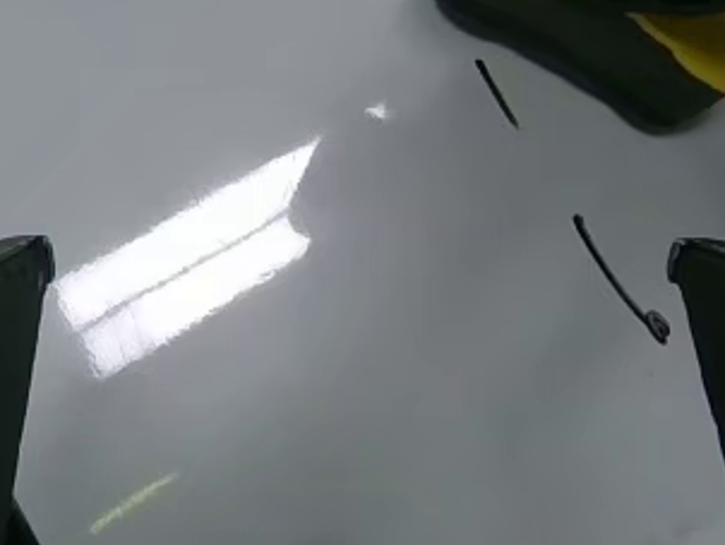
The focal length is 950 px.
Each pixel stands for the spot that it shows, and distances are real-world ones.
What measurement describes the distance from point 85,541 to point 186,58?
8.7cm

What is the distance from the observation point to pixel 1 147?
15.2 centimetres

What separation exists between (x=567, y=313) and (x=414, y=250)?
0.035 meters

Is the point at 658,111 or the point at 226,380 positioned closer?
the point at 226,380

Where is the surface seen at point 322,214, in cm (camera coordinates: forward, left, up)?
(17.7, 0.7, 1.1)

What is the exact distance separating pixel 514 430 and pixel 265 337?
50 millimetres

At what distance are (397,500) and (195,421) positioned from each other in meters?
0.037

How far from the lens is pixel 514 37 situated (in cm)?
20.8

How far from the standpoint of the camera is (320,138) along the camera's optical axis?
7.21 inches

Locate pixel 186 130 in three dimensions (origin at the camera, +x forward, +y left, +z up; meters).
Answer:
(0.169, 0.032, 0.026)

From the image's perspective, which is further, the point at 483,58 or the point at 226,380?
the point at 483,58

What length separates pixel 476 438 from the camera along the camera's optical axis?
0.174 metres

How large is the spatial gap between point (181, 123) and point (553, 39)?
85 mm

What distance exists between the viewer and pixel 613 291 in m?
0.200

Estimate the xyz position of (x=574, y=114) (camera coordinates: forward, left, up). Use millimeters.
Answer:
(212, -47, 36)

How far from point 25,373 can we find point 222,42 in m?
0.099

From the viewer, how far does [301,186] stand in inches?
6.98

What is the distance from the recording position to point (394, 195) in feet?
0.611

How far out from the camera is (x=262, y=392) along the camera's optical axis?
0.160m

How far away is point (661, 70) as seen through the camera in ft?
0.653
